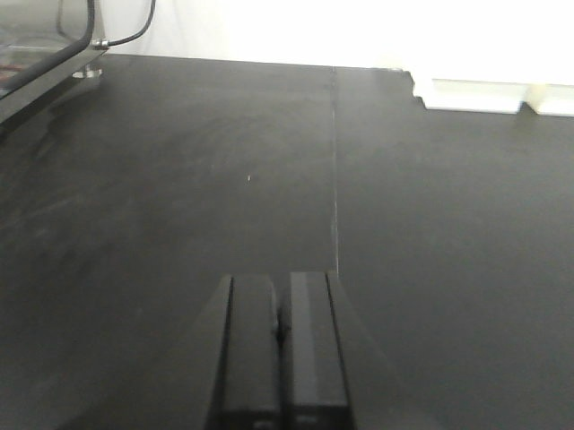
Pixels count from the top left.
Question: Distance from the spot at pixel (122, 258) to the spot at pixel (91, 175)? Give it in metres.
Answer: 0.150 metres

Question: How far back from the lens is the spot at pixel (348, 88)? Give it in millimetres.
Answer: 727 millimetres

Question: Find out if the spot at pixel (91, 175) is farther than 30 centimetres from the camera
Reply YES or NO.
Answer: YES

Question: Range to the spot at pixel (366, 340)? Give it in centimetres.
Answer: 8.5 centimetres

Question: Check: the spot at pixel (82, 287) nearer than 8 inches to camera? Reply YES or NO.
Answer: NO

